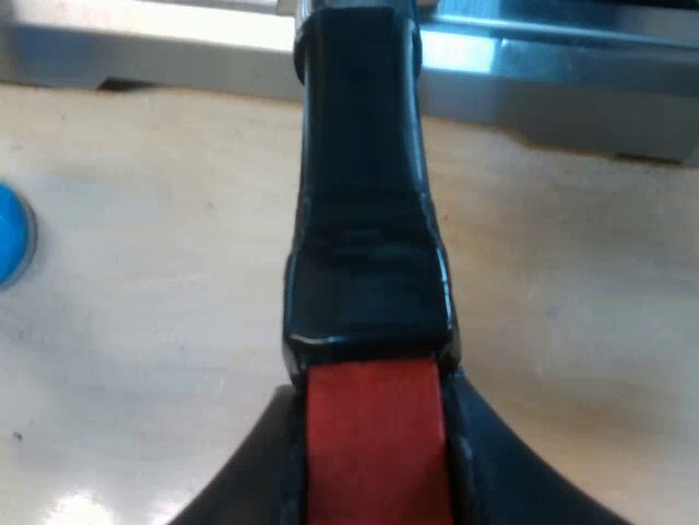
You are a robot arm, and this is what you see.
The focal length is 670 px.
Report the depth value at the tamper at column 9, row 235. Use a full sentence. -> Relative to the camera, the tamper at column 9, row 235 sits at a depth of 26.2 centimeters.
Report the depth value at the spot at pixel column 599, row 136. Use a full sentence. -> Relative to the camera, the spot at pixel column 599, row 136 sits at a depth of 23.9 centimeters.
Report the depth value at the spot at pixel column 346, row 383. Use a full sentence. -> Relative to the camera, the spot at pixel column 346, row 383 sits at a depth of 9.5 centimeters.
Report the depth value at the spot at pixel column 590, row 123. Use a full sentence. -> Relative to the camera, the spot at pixel column 590, row 123 sits at a depth of 23.3 centimeters.
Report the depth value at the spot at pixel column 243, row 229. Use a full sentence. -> Relative to the camera, the spot at pixel column 243, row 229 sits at a depth of 27.4 centimeters.
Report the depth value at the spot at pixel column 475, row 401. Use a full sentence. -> Relative to the camera, the spot at pixel column 475, row 401 sits at a depth of 9.5 centimeters.
